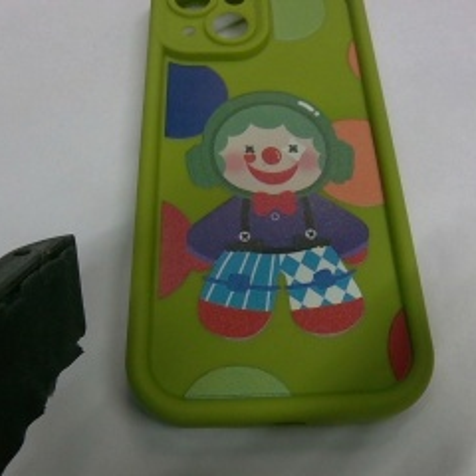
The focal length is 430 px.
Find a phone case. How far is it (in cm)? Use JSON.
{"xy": [280, 338], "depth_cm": 10.8}
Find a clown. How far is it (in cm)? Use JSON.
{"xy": [272, 153], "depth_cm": 12.7}
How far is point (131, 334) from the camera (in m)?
0.107
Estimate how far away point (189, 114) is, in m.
0.132
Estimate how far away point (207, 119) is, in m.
0.131
